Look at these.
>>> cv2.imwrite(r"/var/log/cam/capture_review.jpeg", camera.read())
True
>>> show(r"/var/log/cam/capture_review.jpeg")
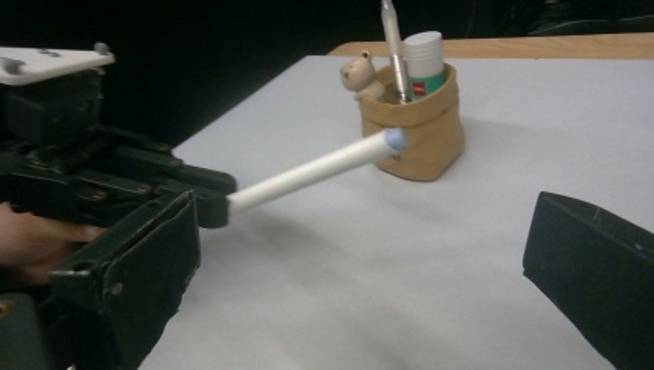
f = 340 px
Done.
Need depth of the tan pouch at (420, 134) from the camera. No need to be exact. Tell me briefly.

Approximately 25 cm.

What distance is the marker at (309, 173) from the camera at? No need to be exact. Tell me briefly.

18 cm or so.

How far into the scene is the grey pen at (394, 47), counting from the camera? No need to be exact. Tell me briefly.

28 cm, roughly.

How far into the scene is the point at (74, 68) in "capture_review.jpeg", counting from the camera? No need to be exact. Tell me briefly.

Looks like 18 cm.

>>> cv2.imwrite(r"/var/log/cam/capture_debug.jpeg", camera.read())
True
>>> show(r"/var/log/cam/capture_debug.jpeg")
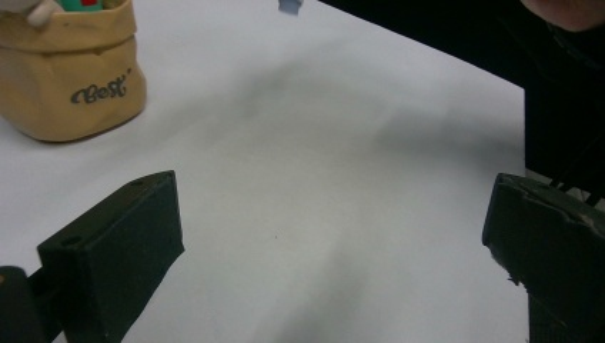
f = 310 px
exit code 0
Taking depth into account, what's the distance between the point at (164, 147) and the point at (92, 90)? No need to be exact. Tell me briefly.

roughly 5 cm

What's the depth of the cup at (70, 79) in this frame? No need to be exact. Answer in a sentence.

The cup at (70, 79) sits about 17 cm away.

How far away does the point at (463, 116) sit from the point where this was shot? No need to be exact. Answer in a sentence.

The depth is 34 cm.

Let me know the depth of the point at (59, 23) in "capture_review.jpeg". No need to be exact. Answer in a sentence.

It's about 75 cm away.

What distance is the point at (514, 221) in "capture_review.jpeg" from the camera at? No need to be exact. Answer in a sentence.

The point at (514, 221) in "capture_review.jpeg" sits about 22 cm away.

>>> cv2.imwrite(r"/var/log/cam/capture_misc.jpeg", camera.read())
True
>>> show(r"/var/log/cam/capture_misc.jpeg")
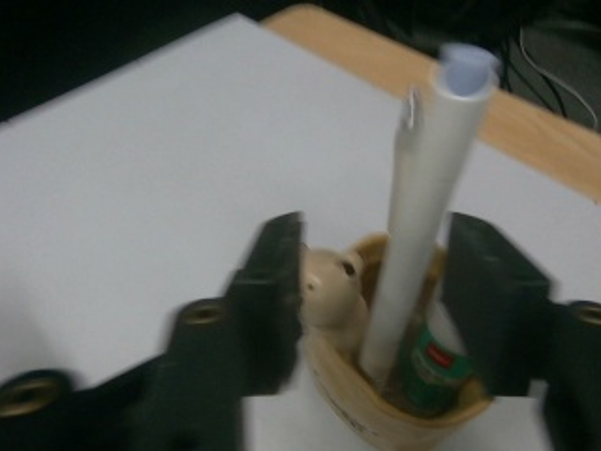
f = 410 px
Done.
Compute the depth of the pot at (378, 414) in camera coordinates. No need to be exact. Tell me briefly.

Roughly 13 cm from the viewpoint.

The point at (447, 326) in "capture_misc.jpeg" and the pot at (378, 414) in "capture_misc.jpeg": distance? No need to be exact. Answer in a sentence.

I get 4 cm.

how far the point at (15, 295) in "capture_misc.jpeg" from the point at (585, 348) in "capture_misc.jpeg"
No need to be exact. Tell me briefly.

Roughly 30 cm in a straight line.

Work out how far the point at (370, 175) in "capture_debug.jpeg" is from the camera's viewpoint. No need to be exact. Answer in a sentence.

I'd say 24 cm.

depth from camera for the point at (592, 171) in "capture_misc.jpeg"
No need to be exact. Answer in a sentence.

It's roughly 30 cm from the lens.

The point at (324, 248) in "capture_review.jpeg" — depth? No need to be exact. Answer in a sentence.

It's about 26 cm away.

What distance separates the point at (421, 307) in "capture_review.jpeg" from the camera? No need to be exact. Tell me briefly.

Approximately 20 cm.

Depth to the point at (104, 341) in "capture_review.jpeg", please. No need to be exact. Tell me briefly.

Estimated at 6 cm.

